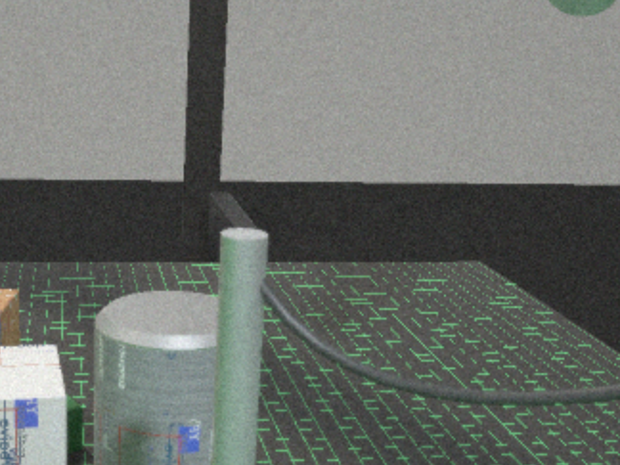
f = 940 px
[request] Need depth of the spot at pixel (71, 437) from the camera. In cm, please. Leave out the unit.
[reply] 51.3
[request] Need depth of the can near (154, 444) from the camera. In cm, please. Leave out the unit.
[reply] 37.4
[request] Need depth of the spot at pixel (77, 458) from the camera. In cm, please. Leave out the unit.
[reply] 51.1
